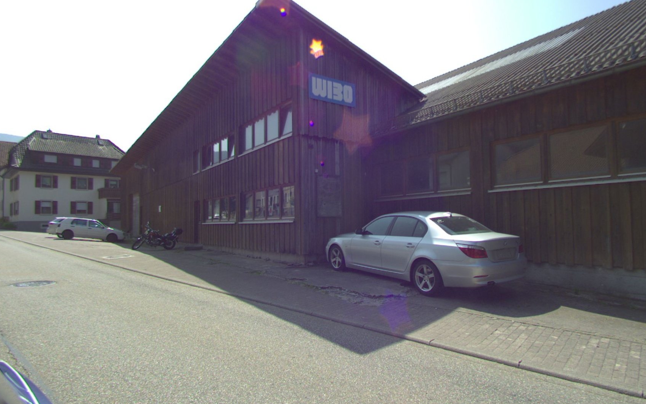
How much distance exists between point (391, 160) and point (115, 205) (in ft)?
155

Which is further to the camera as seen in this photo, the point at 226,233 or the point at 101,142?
the point at 101,142

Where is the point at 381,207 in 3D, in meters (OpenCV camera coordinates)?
(1.79, 0.18, 11.45)

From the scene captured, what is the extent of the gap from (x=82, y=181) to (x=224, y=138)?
41.4m

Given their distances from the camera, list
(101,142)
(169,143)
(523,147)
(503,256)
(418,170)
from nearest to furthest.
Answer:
(503,256), (523,147), (418,170), (169,143), (101,142)

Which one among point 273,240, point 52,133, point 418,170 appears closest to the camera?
point 273,240

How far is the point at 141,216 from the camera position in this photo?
3144 cm

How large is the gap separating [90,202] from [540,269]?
2082 inches

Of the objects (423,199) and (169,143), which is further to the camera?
(169,143)

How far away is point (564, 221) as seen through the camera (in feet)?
23.6

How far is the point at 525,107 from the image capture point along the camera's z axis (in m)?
7.91

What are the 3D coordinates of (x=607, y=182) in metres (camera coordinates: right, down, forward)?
(5.03, -0.34, 6.61)

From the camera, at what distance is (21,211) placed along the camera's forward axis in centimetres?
4349

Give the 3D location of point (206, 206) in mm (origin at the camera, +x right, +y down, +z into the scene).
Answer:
(-5388, 193, 17597)

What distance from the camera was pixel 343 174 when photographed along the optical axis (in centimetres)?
1115

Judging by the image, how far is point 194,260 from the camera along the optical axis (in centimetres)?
1332

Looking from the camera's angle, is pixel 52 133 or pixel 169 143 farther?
pixel 52 133

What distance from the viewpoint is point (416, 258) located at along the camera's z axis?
698cm

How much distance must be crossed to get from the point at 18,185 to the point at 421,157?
1985 inches

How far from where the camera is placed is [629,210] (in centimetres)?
634

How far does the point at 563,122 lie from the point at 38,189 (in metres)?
53.1

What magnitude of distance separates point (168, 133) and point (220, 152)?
6.66 metres

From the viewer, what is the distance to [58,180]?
46086 mm
